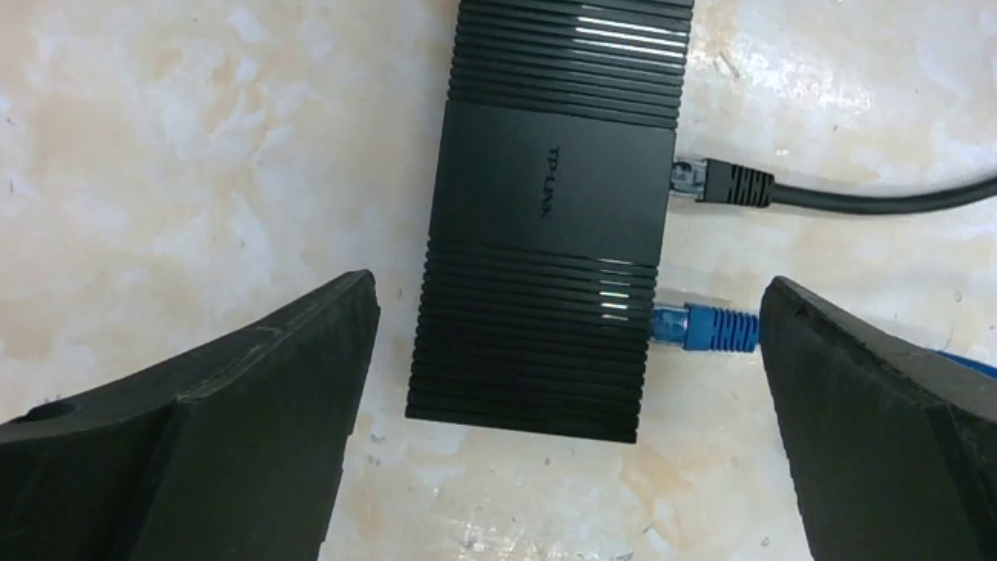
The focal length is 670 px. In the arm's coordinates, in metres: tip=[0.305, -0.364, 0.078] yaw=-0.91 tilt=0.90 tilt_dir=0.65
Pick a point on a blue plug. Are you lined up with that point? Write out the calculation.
Blue plug: pixel (710, 330)
Where the gripper would land, going straight down: (559, 282)
Error right in the picture ≈ 0.045 m
Error up in the picture ≈ -0.015 m
Picture right, in the arm's axes = (cos(yaw), sin(yaw)) = (cos(-0.91), sin(-0.91)) = (0.614, -0.790)
Picture up, in the arm's axes = (-sin(yaw), cos(yaw)) = (0.790, 0.614)
Move = error right * picture right + error up * picture up = 0.045 * (0.614, -0.790) + (-0.015) * (0.790, 0.614) = (0.016, -0.045) m
Target = tip + move = (0.305, -0.364) + (0.016, -0.045) = (0.321, -0.409) m
Length of the move = sqrt(0.016^2 + (-0.045)^2) = 0.048 m
Lined up (within 0.02 m)? 0.048 >= 0.02, so no
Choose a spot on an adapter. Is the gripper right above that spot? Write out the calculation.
Adapter: pixel (575, 2)
Where the gripper would land, going straight down: (559, 282)
Error right in the picture ≈ 0.005 m
Error up in the picture ≈ 0.078 m
Picture right, in the arm's axes = (cos(yaw), sin(yaw)) = (cos(-0.91), sin(-0.91)) = (0.614, -0.790)
Picture up, in the arm's axes = (-sin(yaw), cos(yaw)) = (0.790, 0.614)
Move = error right * picture right + error up * picture up = 0.005 * (0.614, -0.790) + 0.078 * (0.790, 0.614) = (0.065, 0.044) m
Target = tip + move = (0.305, -0.364) + (0.065, 0.044) = (0.370, -0.320) m
Length of the move = sqrt(0.065^2 + 0.044^2) = 0.078 m
Lined up (within 0.02 m)? 0.078 >= 0.02, so no
